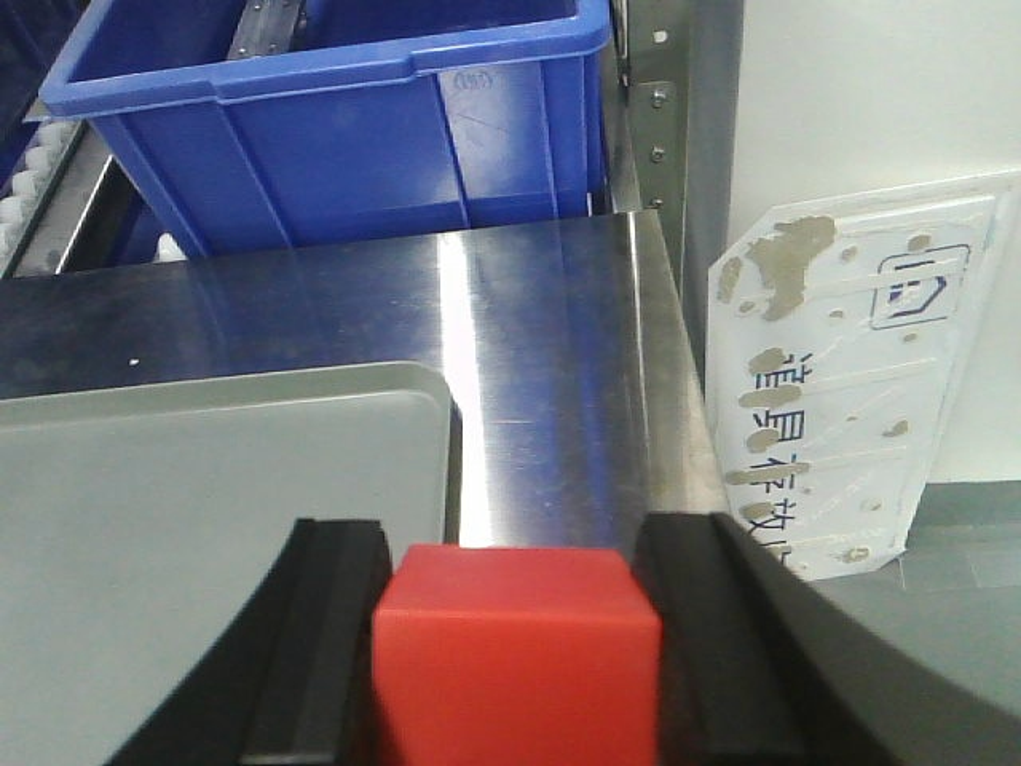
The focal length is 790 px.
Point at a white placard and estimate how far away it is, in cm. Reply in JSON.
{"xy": [844, 399], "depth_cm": 95.7}
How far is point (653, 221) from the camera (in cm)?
54.8
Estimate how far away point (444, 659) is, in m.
0.090
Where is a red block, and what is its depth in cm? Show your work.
Position in the image: (514, 663)
Edge pixels: (374, 655), (659, 655)
Size in the image = 659 - 374 = 285 px
Actual size ≈ 3.3 cm
Depth = focal length · actual size / size in the image = 790 · 3.3 / 285 = 9.1 cm
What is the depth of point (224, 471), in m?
0.430
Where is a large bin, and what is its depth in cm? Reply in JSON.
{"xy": [353, 114], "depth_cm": 50.4}
